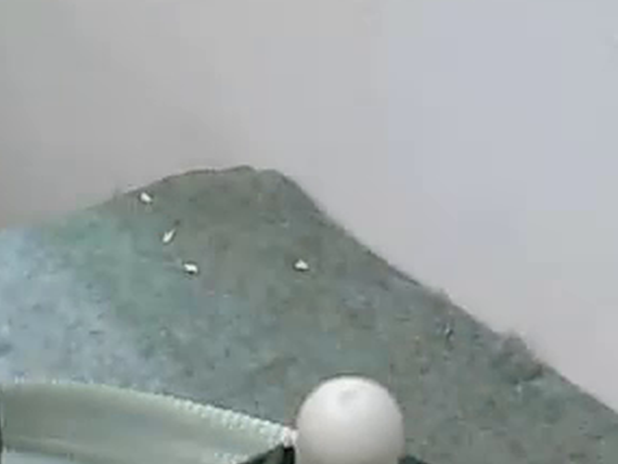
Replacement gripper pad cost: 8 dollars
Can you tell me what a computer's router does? A router passes data between networks, such as between a home network and the internet.
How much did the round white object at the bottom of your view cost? I can't tell its price from the photo.
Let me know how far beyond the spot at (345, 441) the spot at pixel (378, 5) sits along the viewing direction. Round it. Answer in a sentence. The spot at pixel (378, 5) sits 0.46 meters further back.
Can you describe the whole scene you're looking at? I see a mottled green, rough-textured surface that comes to a rounded corner against a plain pale background. A few small whitish bits lie near that corner. At the bottom are a smooth, round white object and a curved, pale green band with a ridged edge.
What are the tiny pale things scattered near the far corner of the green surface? Small whitish specks or crumbs.
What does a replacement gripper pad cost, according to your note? 8 dollars
